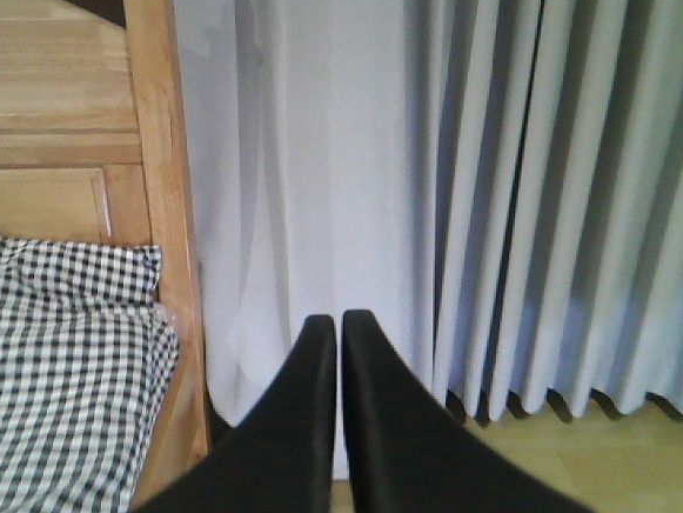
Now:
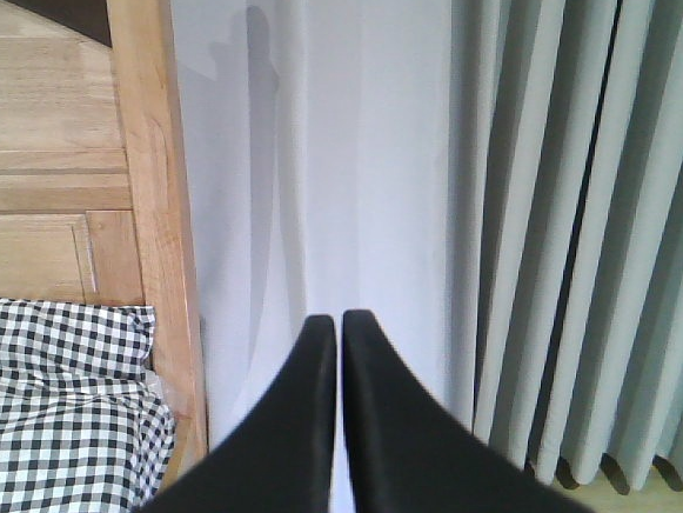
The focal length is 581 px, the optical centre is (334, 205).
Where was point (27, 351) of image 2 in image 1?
[56, 280]
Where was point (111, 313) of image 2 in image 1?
[124, 251]
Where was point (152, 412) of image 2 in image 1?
[160, 330]
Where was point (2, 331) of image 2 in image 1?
[35, 264]
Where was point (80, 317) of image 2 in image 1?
[99, 254]
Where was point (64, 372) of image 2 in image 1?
[86, 297]
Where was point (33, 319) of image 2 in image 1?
[60, 255]
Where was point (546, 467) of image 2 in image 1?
[498, 398]
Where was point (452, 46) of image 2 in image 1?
[407, 30]
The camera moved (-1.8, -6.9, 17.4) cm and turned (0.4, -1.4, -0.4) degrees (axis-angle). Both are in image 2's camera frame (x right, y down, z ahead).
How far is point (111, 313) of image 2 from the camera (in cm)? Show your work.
Match in image 1: (124, 251)
Lens distortion: small
With the camera's turn undone = (124, 251) rotated by (-0.4, 1.4, 0.4) degrees = (139, 253)
Parallax in y = 253 - 313 = -60 px
Pixels from centre = 253 - 205 = 48 px
Depth = (focal length · move down - pixels from centre · move ahead) / parallax = (581 · (-6.9) - 48 · 17.4) / (-60) = (-4008.9 - 835.2) / (-60) = -4844.1 / (-60) = 80.7 cm
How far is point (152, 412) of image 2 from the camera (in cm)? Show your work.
Match in image 1: (160, 330)
Lens distortion: small
With the camera's turn undone = (160, 330) rotated by (-0.4, 1.4, 0.4) degrees = (174, 332)
Parallax in y = 332 - 412 = -80 px
Pixels from centre = 332 - 205 = 127 px
Depth = (focal length · move down - pixels from centre · move ahead) / parallax = (581 · (-6.9) - 127 · 17.4) / (-80) = (-4008.9 - 2209.8) / (-80) = -6218.7 / (-80) = 77.7 cm
